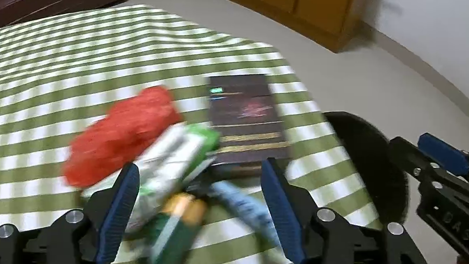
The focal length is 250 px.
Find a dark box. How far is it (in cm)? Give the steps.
Pixel: (247, 121)
Edges: (213, 127), (282, 124)
Span in pixels = sqrt((282 - 213)^2 + (127 - 124)^2) = 69 px
Physical span ≈ 5.1 cm
Depth = focal length * physical span / span in pixels = 250 * 5.1 / 69 = 18.5 cm
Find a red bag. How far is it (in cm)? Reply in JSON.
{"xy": [116, 139], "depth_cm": 14.9}
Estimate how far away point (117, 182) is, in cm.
9.8
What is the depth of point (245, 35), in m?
1.420
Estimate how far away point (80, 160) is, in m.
0.143
